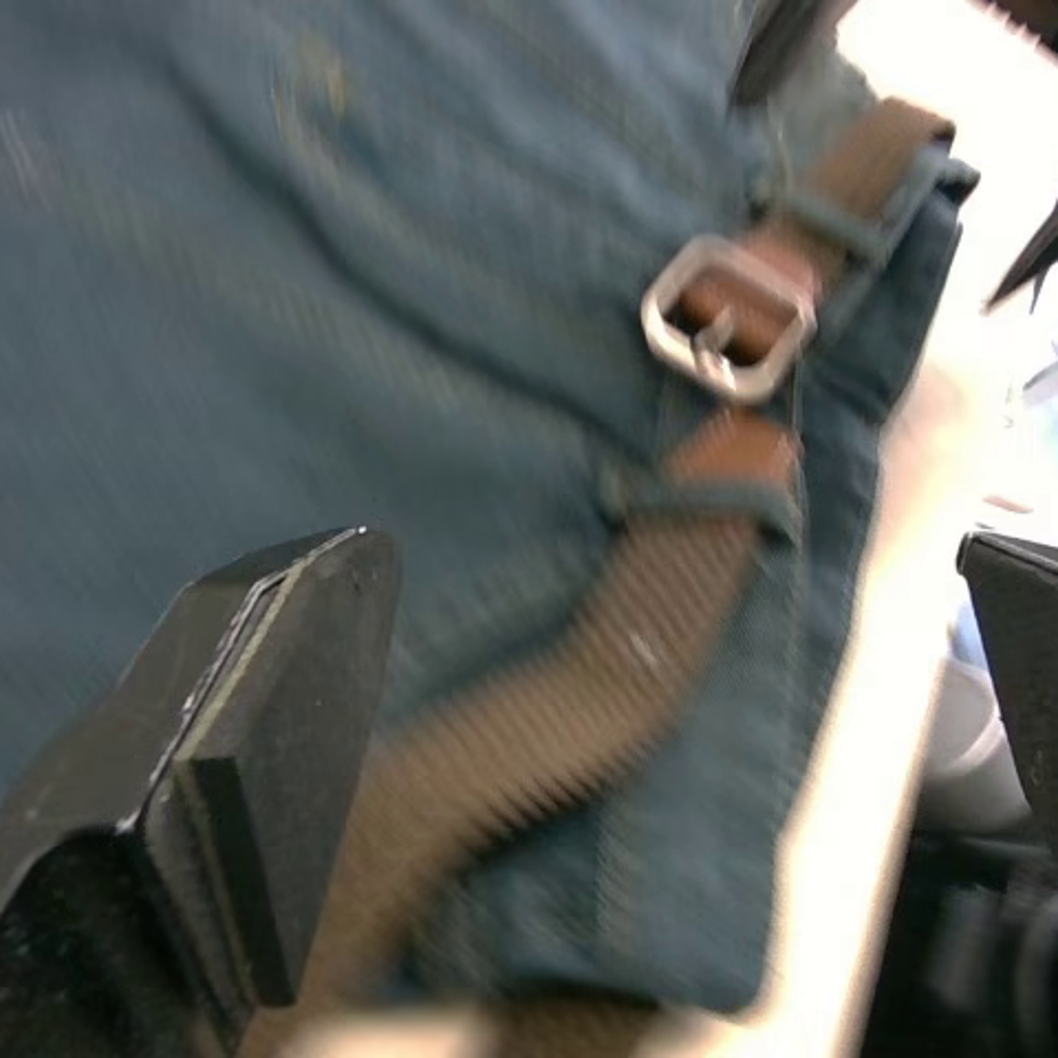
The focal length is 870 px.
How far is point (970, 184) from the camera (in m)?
0.286
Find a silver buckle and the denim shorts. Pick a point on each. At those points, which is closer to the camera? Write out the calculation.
Silver buckle: at (699, 353), depth ≈ 21.5 cm
Denim shorts: at (283, 270), depth ≈ 18.3 cm
Depths: 18.3 < 21.5
Closer to the camera: denim shorts
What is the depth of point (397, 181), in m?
0.207
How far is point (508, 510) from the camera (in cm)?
18.0
